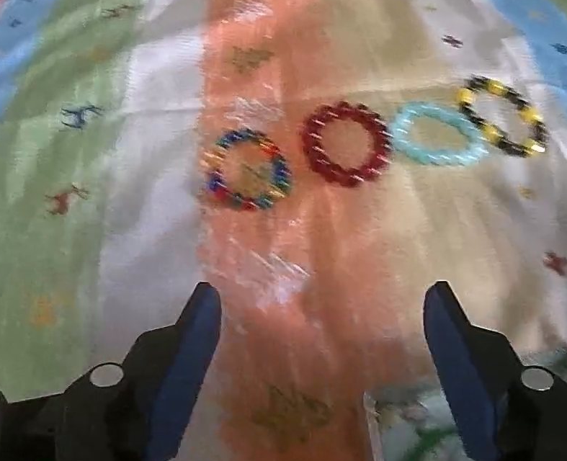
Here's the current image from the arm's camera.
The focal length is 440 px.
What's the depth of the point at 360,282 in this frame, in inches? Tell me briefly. The z-distance from the camera to the point at 360,282 is 10.3 inches.
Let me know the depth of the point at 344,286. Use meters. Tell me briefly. The point at 344,286 has a depth from the camera of 0.262 meters.
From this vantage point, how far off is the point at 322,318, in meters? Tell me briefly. The estimated depth of the point at 322,318 from the camera is 0.252 meters.
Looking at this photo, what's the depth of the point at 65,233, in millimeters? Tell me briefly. The point at 65,233 appears at a camera distance of 274 millimeters.
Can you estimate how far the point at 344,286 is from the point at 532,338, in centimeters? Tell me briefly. The point at 532,338 and the point at 344,286 sit about 12.2 centimeters from each other.
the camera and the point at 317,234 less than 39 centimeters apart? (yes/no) yes
